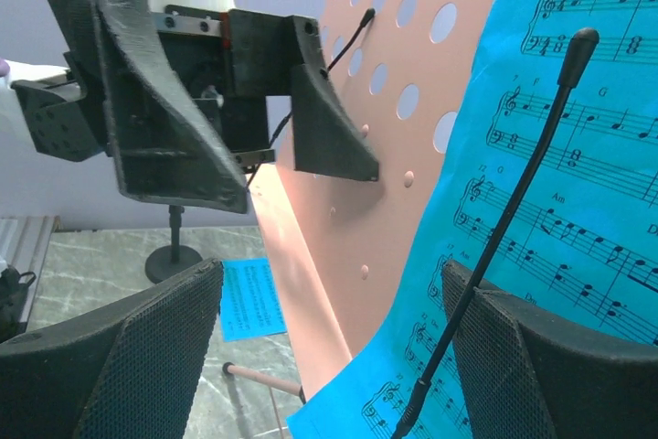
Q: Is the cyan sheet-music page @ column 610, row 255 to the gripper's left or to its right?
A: Right.
